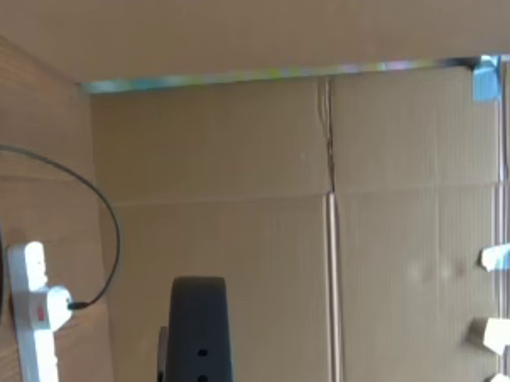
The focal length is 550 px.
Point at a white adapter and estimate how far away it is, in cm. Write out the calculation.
Position in the image: (41, 311)
Edge pixels: (16, 327), (65, 322)
Apparent span = √((65 − 16)² + (327 − 322)²) = 49 px
True span ≈ 6.0 cm
Distance = focal length × true span / apparent span = 550 × 6.0 / 49 = 67.3 cm
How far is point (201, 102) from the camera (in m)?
1.008
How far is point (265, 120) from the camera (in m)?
0.999
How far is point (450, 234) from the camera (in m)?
0.992
